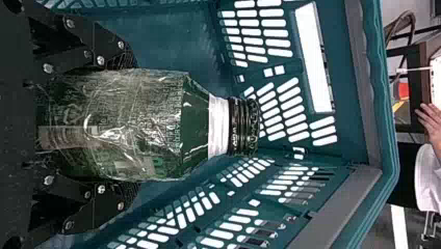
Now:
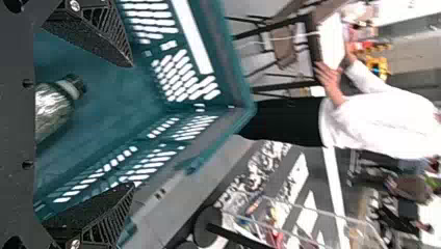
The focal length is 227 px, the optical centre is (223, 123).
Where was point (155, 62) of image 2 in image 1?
[250, 90]
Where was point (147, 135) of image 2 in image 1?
[228, 177]
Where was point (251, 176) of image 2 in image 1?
hidden
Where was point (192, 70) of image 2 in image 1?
[302, 105]
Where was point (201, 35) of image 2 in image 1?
[330, 63]
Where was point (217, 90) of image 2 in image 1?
[334, 137]
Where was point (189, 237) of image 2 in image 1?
out of view
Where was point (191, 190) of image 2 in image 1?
hidden
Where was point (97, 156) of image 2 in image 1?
[167, 195]
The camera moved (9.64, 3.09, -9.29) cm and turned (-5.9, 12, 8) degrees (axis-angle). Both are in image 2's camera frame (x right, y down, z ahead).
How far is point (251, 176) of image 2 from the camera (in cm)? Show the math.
Same point in image 1: hidden, so can't triangulate
Depth by eye ≈ 235.5 cm
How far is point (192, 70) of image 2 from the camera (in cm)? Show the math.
Same point in image 1: (302, 105)
Lens distortion: small
Without the rotation = (302, 105) rotated by (5.9, -12, -8) degrees = (248, 75)
Disparity in x = 248 − 192 = 56 px
Pixels from centre = 248 − 223 = 25 px
Depth = (focal length × move right − pixels from centre × move ahead) ÷ disparity = (227 × 9.64 − 25 × (-9.29)) ÷ 56 = (2188.28 − (-232.25)) ÷ 56 = 2420.53 ÷ 56 = 43.2 cm
